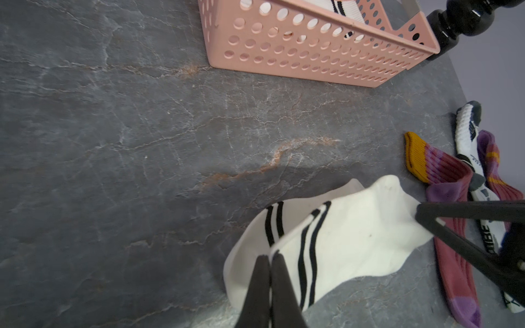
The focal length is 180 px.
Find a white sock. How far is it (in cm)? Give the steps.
Location: (358, 237)
Edge pixels: (225, 284), (418, 203)
Size in the image = sqrt((418 - 225)^2 + (284 - 203)^2) = 209 px
True size: about 17.6 cm
Depth = focal length * true size / size in the image = 180 * 17.6 / 209 = 15.2 cm
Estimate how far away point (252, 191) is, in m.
0.167
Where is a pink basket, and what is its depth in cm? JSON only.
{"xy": [288, 41], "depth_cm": 16.7}
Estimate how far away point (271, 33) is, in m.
0.159
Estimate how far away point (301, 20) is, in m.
0.151
